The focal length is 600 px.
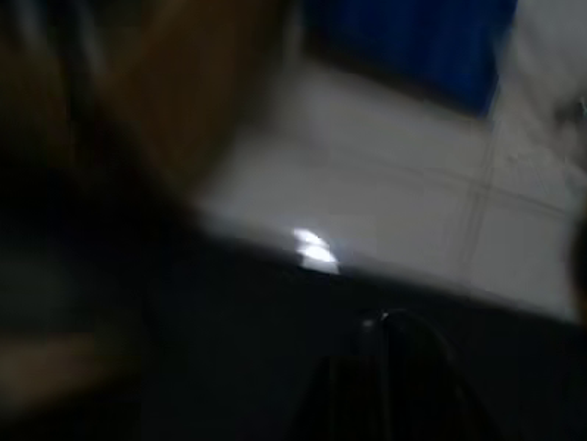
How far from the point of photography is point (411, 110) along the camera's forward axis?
893mm

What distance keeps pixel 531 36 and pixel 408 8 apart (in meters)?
0.21

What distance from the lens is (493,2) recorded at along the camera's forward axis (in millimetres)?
892

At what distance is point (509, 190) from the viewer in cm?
86.6

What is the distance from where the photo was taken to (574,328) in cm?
82.0

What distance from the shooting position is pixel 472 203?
0.86 m

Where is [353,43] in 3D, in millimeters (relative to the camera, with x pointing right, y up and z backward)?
(91, 264, -891)

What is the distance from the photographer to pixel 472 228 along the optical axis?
0.85m

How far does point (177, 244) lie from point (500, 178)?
1.579ft

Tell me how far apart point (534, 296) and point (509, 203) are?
13.9 cm

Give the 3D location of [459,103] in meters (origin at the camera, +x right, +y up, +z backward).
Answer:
(0.252, 0.176, -0.892)

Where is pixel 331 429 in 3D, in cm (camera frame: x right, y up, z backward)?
(0.5, -2.6, -7.4)

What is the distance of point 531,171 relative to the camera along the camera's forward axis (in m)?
0.87

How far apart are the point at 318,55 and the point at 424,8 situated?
173 mm

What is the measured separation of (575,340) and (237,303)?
48.2cm

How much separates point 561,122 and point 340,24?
0.36m

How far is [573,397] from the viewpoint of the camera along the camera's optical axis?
808 mm

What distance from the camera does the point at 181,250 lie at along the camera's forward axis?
857 mm
